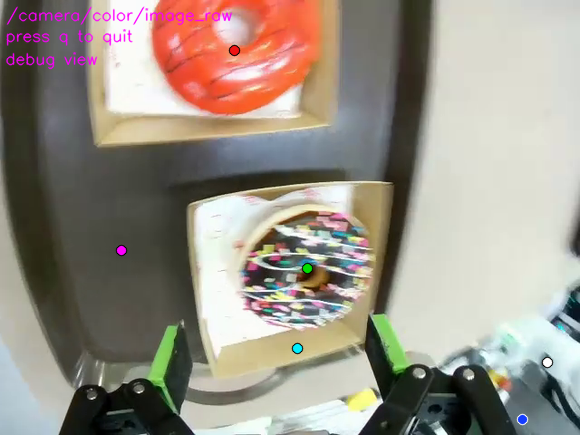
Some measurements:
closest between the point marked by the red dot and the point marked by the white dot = point marked by the red dot
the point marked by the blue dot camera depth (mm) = 2367
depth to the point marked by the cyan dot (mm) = 268
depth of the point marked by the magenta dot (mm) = 216
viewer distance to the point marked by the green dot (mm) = 228
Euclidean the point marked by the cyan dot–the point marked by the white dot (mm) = 795
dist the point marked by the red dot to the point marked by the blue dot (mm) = 4015
